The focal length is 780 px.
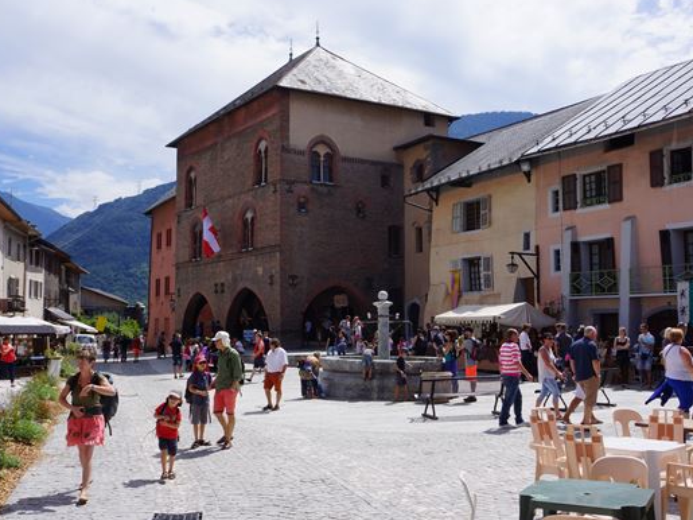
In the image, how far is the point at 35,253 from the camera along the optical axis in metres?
53.2

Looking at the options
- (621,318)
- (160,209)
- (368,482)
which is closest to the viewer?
(368,482)

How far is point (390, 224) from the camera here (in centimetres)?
4330

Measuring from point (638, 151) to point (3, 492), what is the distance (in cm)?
2327

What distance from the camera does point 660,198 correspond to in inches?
1005

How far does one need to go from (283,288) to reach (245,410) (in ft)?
72.0

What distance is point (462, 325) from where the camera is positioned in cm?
3329

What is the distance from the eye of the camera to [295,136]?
40.6 metres

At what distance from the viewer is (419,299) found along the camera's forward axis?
1627 inches

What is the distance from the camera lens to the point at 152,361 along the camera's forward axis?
4190 cm

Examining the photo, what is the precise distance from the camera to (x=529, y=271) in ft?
101

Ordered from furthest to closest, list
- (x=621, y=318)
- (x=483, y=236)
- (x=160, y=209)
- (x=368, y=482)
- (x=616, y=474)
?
(x=160, y=209)
(x=483, y=236)
(x=621, y=318)
(x=368, y=482)
(x=616, y=474)

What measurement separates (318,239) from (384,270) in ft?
14.4

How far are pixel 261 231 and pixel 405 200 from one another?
26.1 ft

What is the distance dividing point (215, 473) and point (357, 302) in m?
32.0

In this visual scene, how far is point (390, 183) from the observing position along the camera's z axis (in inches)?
1708

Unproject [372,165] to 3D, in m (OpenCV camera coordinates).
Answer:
(1.41, -5.24, 42.79)

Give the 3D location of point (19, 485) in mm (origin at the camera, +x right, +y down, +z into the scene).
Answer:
(-3855, 2657, 9160)

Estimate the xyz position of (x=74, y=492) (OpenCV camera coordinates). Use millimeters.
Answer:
(-3101, 2648, 8863)

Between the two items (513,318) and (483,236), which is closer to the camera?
(513,318)

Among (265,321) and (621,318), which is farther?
(265,321)

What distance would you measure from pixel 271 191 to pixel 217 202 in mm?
7119

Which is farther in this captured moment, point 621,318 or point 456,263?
point 456,263
